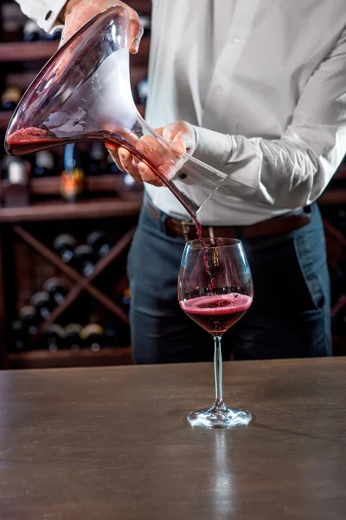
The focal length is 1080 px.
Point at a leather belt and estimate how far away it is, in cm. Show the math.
Pixel: (232, 231)
Endpoints: (145, 209), (306, 224)
Size in the image = sqrt((306 - 145)^2 + (224 - 209)^2) = 162 px
True size: about 29.0 cm
Distance from the camera = focal length * true size / size in the image = 1080 * 29.0 / 162 = 193.3 cm
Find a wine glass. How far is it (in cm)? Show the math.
Pixel: (216, 309)
Endpoints: (213, 238), (220, 427)
Size in the image = sqrt((220 - 213)^2 + (427 - 238)^2) = 189 px
True size: about 24.9 cm
Distance from the camera = focal length * true size / size in the image = 1080 * 24.9 / 189 = 142.3 cm
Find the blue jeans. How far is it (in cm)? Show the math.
Pixel: (266, 317)
Endpoints: (131, 302), (329, 295)
Size in the image = sqrt((329 - 131)^2 + (302 - 295)^2) = 198 px
True size: about 35.6 cm
Distance from the camera = focal length * true size / size in the image = 1080 * 35.6 / 198 = 194.2 cm
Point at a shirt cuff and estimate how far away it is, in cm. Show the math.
Pixel: (212, 147)
Endpoints: (194, 126), (225, 163)
Size in the image = sqrt((225 - 194)^2 + (163 - 126)^2) = 48 px
True size: about 7.6 cm
Distance from the camera = focal length * true size / size in the image = 1080 * 7.6 / 48 = 171.0 cm
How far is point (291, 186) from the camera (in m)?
1.81
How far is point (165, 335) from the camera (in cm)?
194.4
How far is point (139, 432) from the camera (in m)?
1.39
